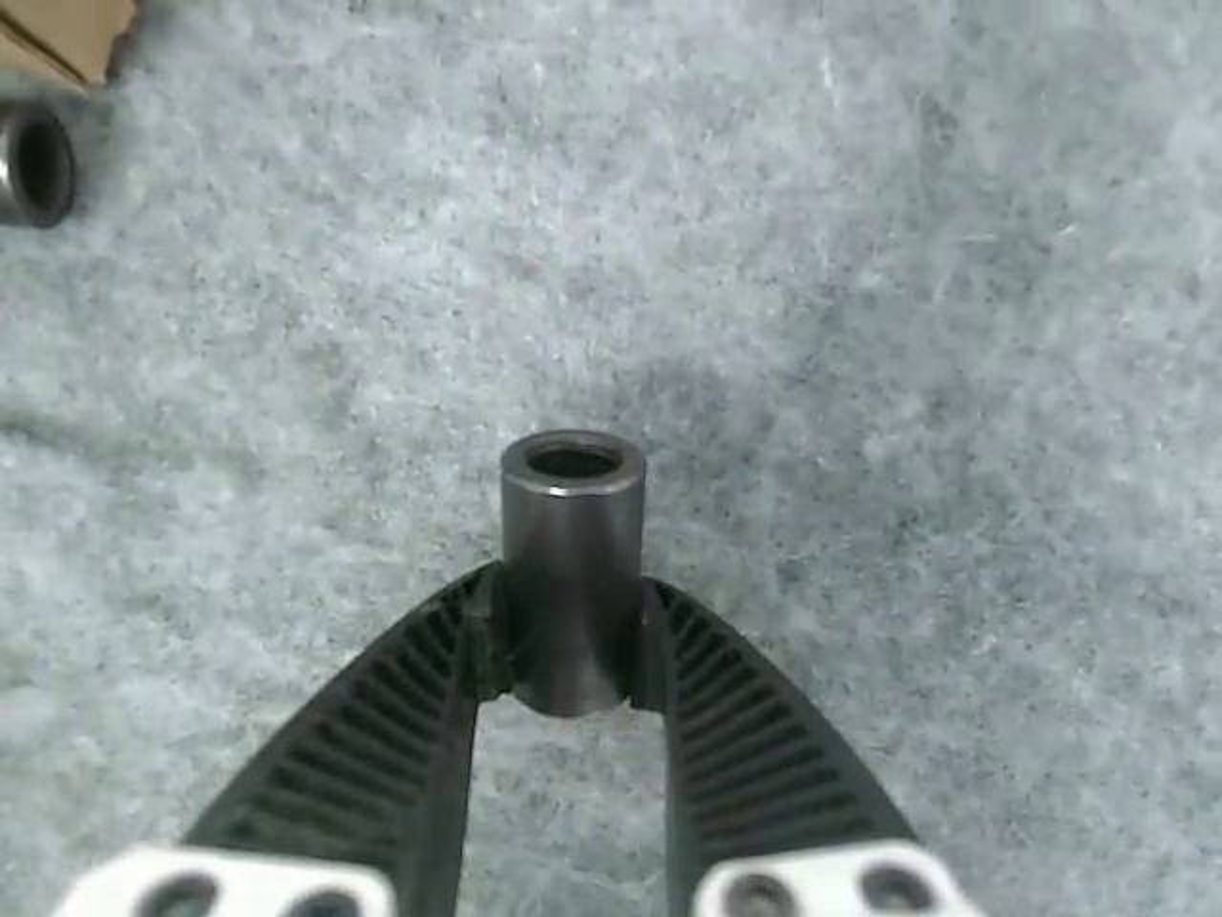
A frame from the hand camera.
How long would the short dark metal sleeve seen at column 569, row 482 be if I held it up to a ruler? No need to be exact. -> It's 4 centimeters long.
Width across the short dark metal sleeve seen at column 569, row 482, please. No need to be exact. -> About 2 centimeters.
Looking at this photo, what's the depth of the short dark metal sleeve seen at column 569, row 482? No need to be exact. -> About 11 centimeters.
